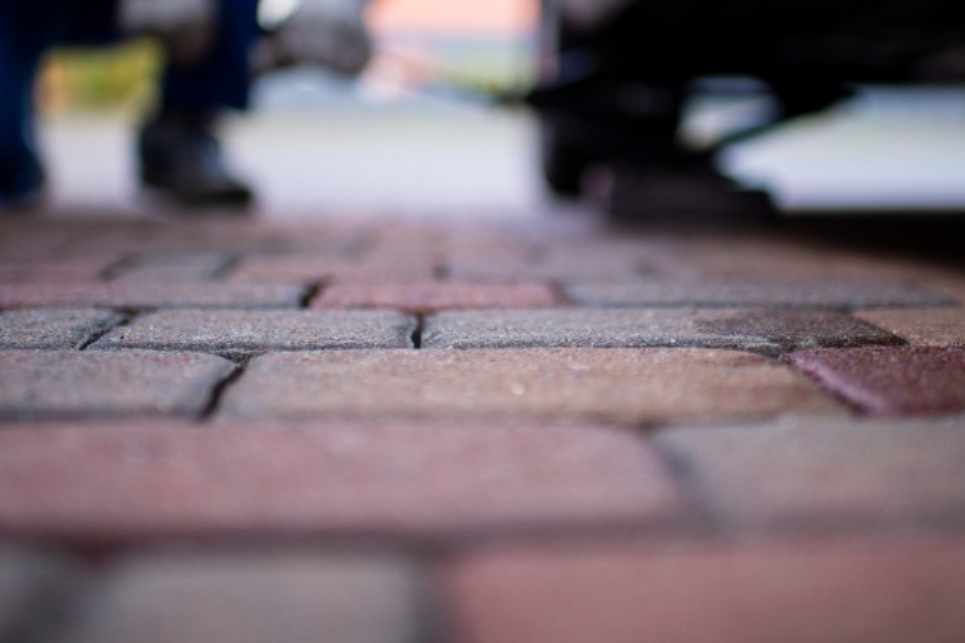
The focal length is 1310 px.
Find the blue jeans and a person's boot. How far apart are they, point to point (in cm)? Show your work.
Blue jeans: at (32, 8), depth ≈ 161.3 cm
Person's boot: at (187, 163), depth ≈ 164.4 cm
Difference across the image ≈ 26.4 cm
Depth difference = 164.4 - 161.3 = 3.1 cm
Total distance = √(difference across the image² + depth difference²) = √(26.4² + 3.1²) = 26.6 cm
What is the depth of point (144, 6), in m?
1.467
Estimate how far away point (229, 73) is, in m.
1.637
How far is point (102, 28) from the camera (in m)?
1.718
